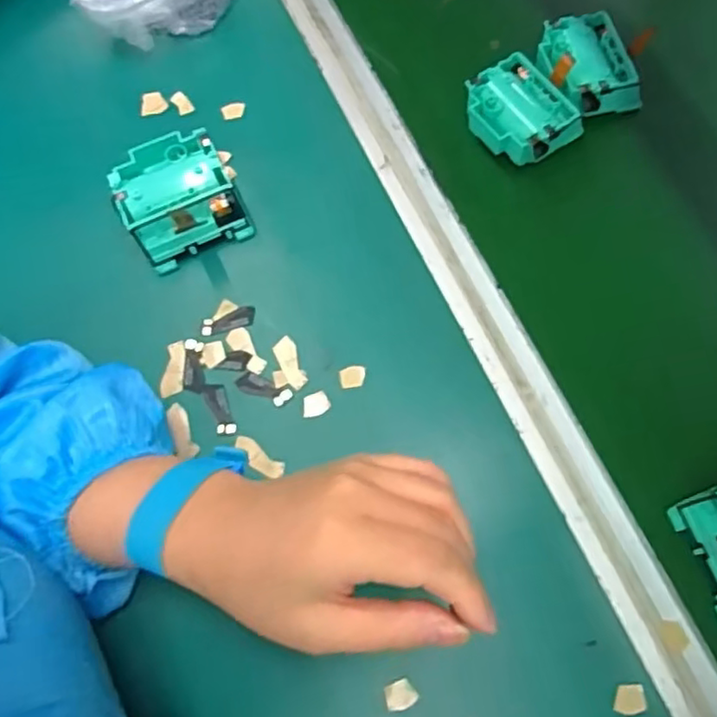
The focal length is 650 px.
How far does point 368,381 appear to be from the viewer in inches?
17.19

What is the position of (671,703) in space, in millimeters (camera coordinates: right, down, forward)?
(178, 193, 370)

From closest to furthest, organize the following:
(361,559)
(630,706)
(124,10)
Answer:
(361,559)
(630,706)
(124,10)

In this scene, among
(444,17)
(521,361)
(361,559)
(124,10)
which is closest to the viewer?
(361,559)

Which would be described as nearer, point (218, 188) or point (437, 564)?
point (437, 564)

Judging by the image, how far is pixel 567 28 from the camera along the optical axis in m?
0.48

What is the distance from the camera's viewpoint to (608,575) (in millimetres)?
390

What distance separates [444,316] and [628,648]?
0.753 feet

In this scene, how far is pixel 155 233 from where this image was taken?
0.45 metres

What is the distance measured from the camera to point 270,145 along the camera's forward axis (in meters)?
0.50

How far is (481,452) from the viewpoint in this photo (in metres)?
0.42

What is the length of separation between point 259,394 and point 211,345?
0.05m

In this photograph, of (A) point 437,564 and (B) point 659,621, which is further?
(B) point 659,621

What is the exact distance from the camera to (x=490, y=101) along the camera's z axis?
18.20 inches

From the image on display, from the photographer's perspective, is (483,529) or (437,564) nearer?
(437,564)

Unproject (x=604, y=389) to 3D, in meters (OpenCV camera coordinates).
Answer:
(0.218, 0.026, 0.555)

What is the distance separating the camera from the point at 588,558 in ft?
1.29

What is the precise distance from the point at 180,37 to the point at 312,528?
0.44 m

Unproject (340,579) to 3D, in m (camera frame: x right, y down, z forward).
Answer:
(-0.006, 0.088, 0.275)

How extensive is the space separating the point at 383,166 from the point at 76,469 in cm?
29.2

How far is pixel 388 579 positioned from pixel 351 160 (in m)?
0.32

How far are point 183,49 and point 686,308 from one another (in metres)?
0.47

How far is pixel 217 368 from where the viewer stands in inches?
17.50
